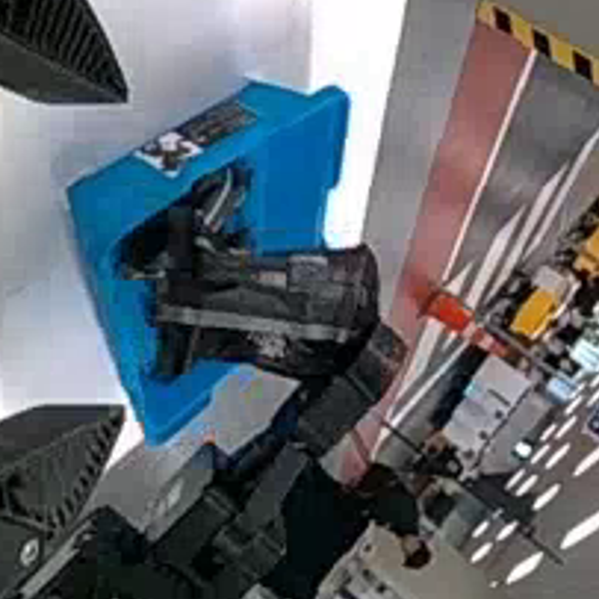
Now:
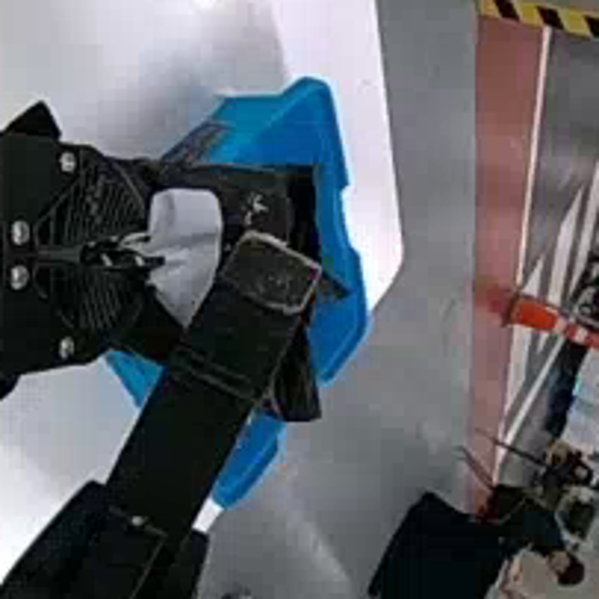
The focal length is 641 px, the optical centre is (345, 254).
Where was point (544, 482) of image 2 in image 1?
[416, 468]
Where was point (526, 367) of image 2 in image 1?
[429, 359]
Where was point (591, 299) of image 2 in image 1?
[504, 310]
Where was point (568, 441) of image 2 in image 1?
[447, 435]
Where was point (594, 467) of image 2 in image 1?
[465, 464]
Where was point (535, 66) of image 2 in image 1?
[514, 81]
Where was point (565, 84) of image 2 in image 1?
[536, 105]
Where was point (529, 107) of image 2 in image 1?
[498, 119]
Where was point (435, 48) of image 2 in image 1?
[427, 41]
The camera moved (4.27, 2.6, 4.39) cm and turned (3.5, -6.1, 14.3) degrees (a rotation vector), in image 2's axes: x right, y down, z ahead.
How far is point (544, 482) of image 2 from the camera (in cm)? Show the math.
In image 1: (416, 468)
Lens distortion: small
Without the rotation = (416, 468) rotated by (-3.5, 6.1, -14.3) degrees = (546, 483)
Disparity in x = 546 − 544 = 2 px, too small to triangulate
Estimated depth ≈ 728.5 cm
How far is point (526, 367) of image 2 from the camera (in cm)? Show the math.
In image 1: (429, 359)
Lens distortion: small
Without the rotation = (429, 359) rotated by (-3.5, 6.1, -14.3) degrees = (530, 368)
Disparity in x = 530 − 526 = 4 px, too small to triangulate
Estimated depth ≈ 631.2 cm
